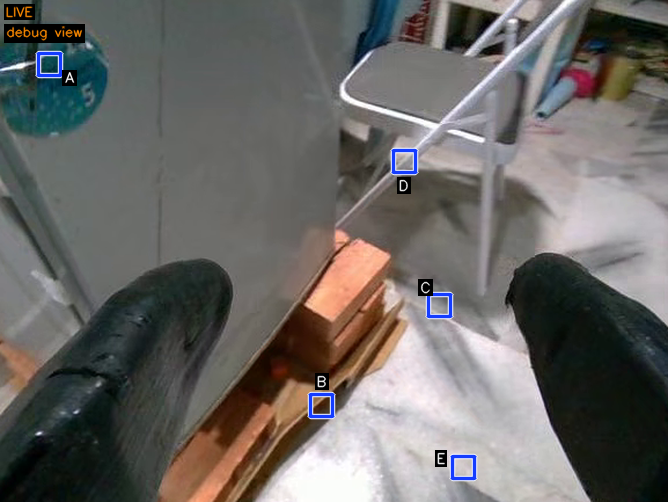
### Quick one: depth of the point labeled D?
Approximately 91 centimeters.

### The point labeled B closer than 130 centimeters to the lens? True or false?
True.

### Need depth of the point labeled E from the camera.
Roughly 82 centimeters.

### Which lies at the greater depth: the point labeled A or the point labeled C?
The point labeled C.

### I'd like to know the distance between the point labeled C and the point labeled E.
It's about 35 centimeters.

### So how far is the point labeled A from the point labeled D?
approx 71 centimeters

